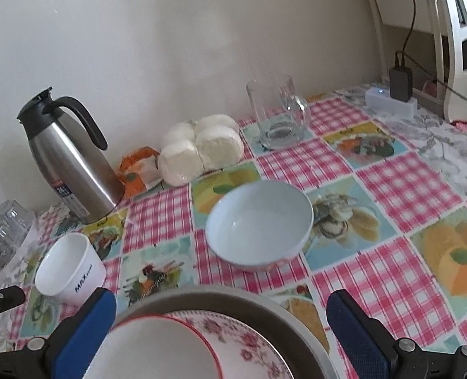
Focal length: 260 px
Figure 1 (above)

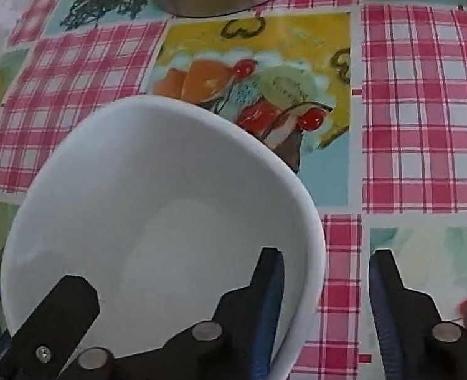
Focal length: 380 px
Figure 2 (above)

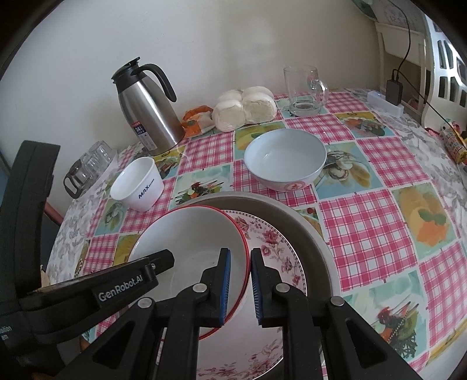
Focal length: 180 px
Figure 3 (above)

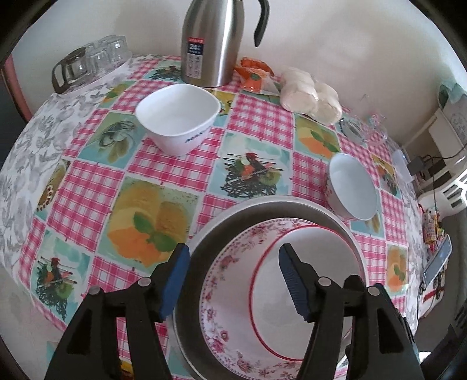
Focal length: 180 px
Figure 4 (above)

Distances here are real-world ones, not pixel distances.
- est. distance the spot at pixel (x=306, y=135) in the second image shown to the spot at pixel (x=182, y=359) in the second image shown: 12.7 centimetres
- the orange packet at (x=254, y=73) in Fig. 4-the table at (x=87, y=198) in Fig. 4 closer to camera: the table
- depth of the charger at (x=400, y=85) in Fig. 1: 38.9 centimetres
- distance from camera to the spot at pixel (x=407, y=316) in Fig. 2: 8.1 centimetres
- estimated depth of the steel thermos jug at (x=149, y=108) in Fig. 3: 36.1 centimetres
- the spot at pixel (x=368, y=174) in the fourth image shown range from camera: 24.7 centimetres
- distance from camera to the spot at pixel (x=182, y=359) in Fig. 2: 7.7 centimetres
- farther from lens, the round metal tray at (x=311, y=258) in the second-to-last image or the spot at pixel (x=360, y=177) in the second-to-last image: the spot at pixel (x=360, y=177) in the second-to-last image
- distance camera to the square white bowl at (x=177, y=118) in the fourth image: 27.7 centimetres
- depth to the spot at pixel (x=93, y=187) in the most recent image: 20.8 centimetres
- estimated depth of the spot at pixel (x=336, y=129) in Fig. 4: 36.7 centimetres
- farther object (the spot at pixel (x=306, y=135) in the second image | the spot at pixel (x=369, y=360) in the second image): the spot at pixel (x=306, y=135) in the second image
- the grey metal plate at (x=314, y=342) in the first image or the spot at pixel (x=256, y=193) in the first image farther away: the spot at pixel (x=256, y=193) in the first image
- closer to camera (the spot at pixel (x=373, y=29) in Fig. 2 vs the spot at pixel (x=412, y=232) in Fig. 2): the spot at pixel (x=412, y=232) in Fig. 2
